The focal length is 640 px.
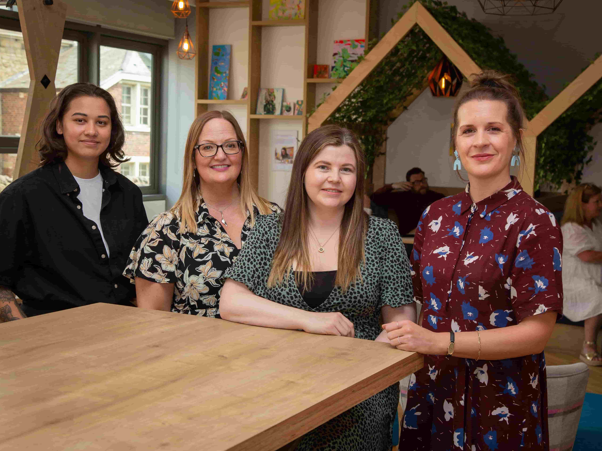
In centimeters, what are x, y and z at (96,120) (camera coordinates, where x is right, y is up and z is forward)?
(-75, 39, 236)

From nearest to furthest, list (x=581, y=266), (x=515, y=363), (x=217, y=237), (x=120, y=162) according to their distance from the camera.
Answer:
(x=515, y=363)
(x=217, y=237)
(x=120, y=162)
(x=581, y=266)

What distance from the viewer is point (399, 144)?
7.00m

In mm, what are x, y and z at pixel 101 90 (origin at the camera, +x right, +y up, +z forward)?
(-760, 512, 2433)

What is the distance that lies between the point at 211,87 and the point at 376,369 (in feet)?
18.8

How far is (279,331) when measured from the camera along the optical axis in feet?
5.58

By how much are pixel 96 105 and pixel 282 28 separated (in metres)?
4.35

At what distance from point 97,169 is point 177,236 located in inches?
20.5

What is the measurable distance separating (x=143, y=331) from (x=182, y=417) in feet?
2.03

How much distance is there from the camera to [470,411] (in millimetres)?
1773

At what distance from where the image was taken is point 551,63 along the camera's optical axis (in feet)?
20.5

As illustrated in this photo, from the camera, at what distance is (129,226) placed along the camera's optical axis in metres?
2.42

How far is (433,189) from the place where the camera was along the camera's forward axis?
6.83 meters

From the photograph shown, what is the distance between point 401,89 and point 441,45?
1083 millimetres

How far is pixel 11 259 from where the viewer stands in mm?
2172

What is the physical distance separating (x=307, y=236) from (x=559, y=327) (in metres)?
4.24

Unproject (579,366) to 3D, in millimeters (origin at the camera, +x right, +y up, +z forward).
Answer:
(896, -454, 2083)

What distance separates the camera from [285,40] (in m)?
6.40

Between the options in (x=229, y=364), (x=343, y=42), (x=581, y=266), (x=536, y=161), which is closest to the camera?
(x=229, y=364)

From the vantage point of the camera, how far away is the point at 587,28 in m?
6.10

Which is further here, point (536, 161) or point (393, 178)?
point (393, 178)

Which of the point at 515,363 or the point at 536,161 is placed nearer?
the point at 515,363

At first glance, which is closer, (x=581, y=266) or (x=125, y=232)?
(x=125, y=232)
